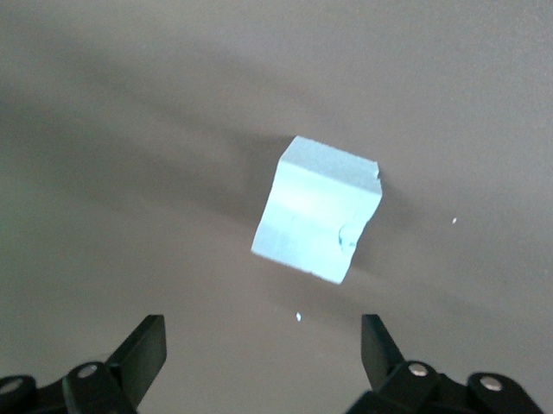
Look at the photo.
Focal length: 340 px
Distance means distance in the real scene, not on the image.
> What's the length of the vector from the spot at (187, 112) to the spot at (449, 137)? Answer in a sentence.
A string stretched from the spot at (187, 112) to the spot at (449, 137) would measure 6.9 inches.
> How far into the scene is the spot at (393, 151), counting from the camera? Answer in a sentence.
The spot at (393, 151) sits 8.6 inches from the camera.
> what is distance between the spot at (495, 222) and the spot at (418, 230)
Answer in a sentence.
The straight-line distance between the spot at (495, 222) and the spot at (418, 230) is 1.9 inches.
> Could you estimate how much farther the spot at (403, 277) is from the camera than the spot at (449, 137)? Answer in a sentence.
The distance from the camera to the spot at (403, 277) exceeds that to the spot at (449, 137) by 1.9 inches.
